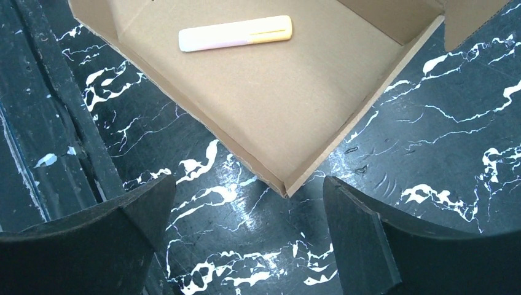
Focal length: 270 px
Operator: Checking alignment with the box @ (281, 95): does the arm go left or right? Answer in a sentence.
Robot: Aligning the TCP with the box @ (281, 95) requires a shift to the right.
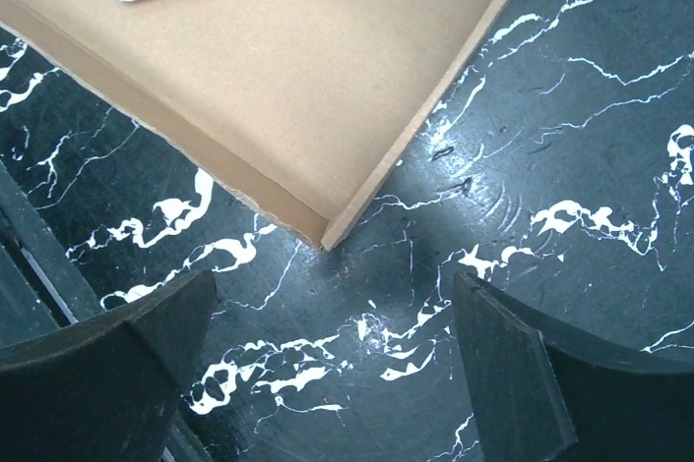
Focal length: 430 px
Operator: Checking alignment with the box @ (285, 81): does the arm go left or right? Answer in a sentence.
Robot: Aligning the TCP with the box @ (285, 81) requires a shift to the left.
